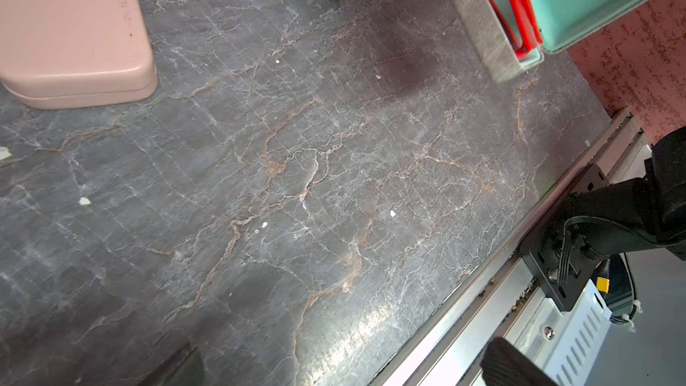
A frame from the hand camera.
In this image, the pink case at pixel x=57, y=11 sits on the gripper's left.
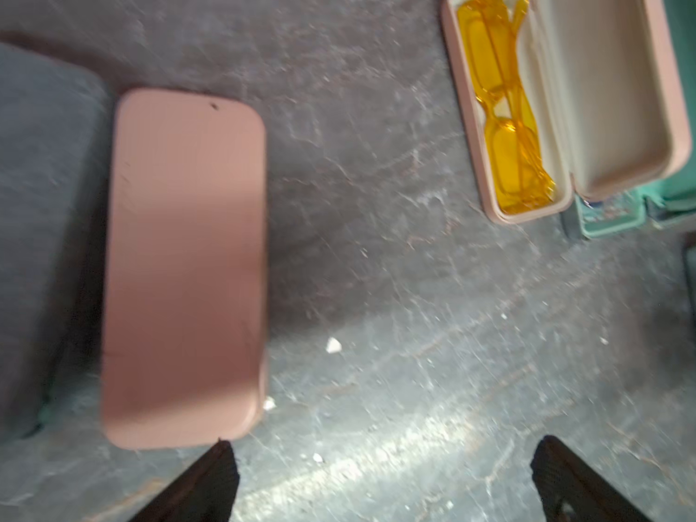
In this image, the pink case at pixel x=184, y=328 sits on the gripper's left.
